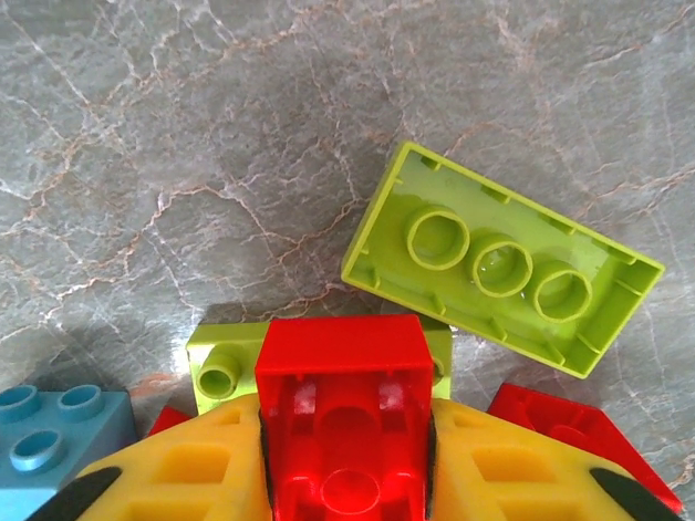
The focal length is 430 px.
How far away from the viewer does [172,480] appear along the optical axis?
68mm

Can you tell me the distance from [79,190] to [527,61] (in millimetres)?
104

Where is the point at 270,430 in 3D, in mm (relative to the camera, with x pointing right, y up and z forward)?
(-14, -30, 77)

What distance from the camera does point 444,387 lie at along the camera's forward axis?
107 millimetres

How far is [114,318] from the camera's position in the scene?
11.0cm

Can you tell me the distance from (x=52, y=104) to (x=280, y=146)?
1.94 inches

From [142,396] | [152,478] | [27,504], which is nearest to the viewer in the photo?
[152,478]

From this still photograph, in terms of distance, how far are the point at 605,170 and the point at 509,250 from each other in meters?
0.031

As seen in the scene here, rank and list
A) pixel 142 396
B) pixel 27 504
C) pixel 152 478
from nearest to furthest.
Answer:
pixel 152 478, pixel 27 504, pixel 142 396

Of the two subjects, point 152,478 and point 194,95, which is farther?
point 194,95

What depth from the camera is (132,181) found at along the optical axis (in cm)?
9.9

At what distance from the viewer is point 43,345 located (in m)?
0.112

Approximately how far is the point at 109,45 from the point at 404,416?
95 mm

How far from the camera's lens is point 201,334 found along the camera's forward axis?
106mm

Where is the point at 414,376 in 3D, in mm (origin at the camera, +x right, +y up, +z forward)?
(12, -20, 76)

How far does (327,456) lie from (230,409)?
0.068 ft

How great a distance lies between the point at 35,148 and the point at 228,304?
0.180 ft

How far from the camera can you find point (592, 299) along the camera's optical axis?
0.103 meters

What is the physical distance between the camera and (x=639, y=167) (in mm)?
99

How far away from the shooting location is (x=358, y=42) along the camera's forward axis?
0.089 m

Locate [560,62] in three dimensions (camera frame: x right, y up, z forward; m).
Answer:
(0.046, 0.043, 0.091)

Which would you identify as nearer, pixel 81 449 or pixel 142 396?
pixel 81 449
